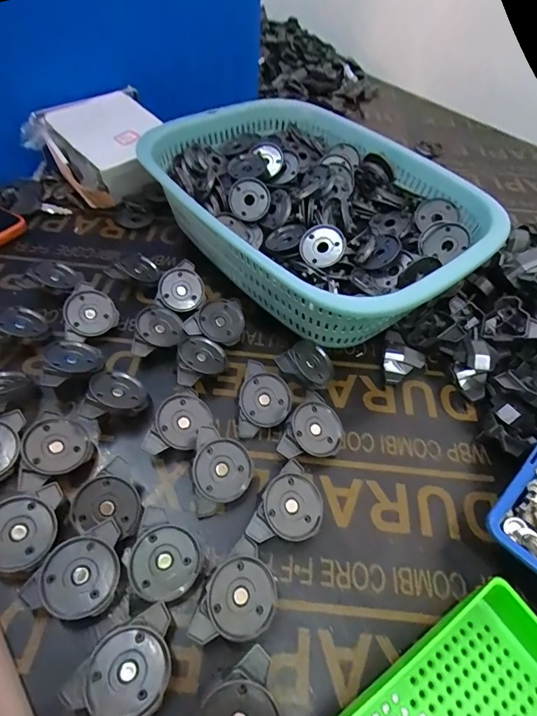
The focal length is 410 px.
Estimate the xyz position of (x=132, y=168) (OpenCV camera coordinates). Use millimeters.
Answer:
(-161, -225, 486)

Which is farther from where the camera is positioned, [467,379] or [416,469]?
[467,379]

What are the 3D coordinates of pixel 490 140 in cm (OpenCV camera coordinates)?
(36.8, -36.0, 67.7)

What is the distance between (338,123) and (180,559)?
1.541ft

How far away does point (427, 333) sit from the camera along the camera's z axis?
387 millimetres

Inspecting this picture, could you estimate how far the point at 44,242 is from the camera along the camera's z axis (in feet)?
1.518

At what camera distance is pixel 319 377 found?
354 millimetres

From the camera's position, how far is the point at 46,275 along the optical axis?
0.401 meters

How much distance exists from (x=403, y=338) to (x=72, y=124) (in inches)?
17.62

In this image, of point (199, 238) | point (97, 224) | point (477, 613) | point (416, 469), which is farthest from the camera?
point (97, 224)

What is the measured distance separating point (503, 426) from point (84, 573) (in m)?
0.311

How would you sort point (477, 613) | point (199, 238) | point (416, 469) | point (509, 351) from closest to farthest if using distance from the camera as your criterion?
point (477, 613)
point (416, 469)
point (509, 351)
point (199, 238)

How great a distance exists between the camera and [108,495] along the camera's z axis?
271 mm

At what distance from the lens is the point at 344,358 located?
38.4cm

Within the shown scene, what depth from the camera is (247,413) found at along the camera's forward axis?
12.70 inches

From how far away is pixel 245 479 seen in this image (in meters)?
0.293

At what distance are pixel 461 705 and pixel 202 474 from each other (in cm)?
19.5

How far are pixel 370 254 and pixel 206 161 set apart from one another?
20.8cm

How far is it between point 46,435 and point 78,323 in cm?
11.6

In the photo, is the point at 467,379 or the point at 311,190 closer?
the point at 467,379

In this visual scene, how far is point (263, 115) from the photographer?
49.7cm

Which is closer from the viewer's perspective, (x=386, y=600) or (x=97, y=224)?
(x=386, y=600)

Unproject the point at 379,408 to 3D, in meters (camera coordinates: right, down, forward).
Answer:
(0.096, 0.044, 0.353)
